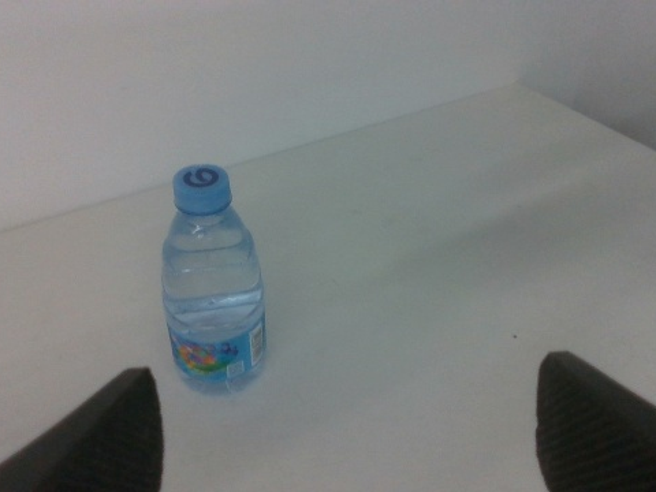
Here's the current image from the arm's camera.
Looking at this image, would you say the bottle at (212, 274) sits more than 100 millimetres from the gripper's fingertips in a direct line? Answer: Yes.
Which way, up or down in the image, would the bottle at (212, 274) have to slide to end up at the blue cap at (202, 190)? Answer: up
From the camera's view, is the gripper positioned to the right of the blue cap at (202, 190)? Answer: Yes.
